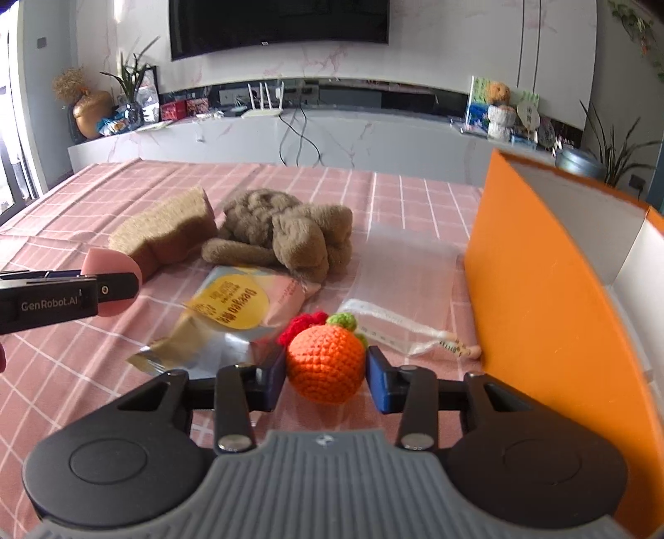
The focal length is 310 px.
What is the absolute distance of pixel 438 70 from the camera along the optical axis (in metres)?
1.245

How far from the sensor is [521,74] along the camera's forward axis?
1.121m

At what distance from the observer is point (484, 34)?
3.419 ft

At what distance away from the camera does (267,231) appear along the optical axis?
261 mm

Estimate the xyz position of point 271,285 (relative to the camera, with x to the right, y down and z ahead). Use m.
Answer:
(-0.041, 0.005, 0.224)

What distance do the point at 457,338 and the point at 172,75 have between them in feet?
6.938

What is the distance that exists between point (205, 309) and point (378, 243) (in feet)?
0.621

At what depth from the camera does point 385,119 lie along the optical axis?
1.330 meters

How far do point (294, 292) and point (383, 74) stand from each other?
155.8cm

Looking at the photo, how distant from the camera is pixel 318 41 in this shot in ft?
3.972

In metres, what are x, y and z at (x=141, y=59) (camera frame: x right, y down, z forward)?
(-1.226, -1.453, 1.386)

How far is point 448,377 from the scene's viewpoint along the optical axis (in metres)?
0.193

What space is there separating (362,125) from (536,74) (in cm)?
103.7

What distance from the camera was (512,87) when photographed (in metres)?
1.182

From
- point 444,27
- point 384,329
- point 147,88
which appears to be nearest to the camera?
point 384,329

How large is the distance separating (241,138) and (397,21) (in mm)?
1017

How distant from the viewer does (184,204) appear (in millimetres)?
274

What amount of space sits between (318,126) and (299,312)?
1333 mm

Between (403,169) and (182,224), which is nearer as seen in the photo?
(182,224)

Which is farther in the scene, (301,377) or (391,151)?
(391,151)

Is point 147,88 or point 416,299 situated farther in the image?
point 147,88

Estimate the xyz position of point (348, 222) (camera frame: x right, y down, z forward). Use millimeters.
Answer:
(17, -47, 253)

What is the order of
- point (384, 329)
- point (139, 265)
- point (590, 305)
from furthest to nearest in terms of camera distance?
point (139, 265) → point (384, 329) → point (590, 305)
